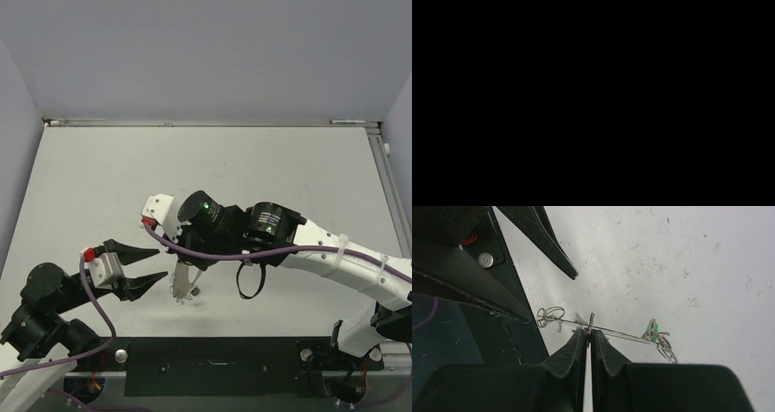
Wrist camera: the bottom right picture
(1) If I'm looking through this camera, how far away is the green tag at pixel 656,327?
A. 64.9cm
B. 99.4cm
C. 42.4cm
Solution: C
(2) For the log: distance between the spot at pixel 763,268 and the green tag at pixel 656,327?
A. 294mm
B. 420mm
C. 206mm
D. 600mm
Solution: A
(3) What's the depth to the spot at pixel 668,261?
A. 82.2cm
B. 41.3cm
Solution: B
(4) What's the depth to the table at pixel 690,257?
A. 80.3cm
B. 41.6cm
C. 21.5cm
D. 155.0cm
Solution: B
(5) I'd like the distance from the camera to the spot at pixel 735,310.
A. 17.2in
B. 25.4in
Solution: A
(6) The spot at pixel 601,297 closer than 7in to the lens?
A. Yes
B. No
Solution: B
